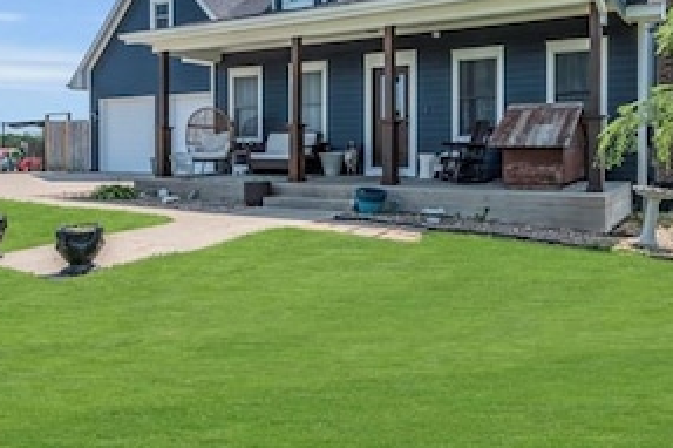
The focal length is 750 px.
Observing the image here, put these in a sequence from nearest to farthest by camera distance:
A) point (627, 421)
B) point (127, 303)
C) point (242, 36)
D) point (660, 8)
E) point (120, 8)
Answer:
point (627, 421) < point (127, 303) < point (660, 8) < point (242, 36) < point (120, 8)

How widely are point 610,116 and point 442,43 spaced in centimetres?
390

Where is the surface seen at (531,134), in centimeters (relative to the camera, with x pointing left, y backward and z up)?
(-320, -1190, 147)

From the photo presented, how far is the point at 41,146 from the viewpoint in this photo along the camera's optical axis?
30223 millimetres

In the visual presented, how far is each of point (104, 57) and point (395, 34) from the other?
12199 millimetres

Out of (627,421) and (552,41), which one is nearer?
(627,421)

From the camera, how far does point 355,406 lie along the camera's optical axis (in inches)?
184

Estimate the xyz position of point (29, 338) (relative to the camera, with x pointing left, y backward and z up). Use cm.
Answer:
(264, -699, -96)

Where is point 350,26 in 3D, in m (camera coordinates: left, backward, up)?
(-0.28, -13.65, 3.69)

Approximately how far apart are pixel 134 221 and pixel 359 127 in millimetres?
5765

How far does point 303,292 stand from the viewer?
27.1ft

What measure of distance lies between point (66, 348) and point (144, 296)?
1.75 meters

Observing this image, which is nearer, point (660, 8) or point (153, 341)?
point (153, 341)

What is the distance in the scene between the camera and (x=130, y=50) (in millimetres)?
22153

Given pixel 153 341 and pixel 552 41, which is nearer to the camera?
pixel 153 341

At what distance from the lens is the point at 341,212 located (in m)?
13.2

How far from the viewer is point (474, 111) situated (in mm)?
14893

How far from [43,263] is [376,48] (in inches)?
337

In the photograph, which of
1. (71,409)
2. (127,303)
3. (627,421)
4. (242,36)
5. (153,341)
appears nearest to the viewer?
(627,421)

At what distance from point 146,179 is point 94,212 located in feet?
10.1

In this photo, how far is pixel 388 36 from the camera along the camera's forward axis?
1290 centimetres

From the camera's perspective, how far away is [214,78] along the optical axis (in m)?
19.5

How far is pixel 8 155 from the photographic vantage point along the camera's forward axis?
31.0 meters
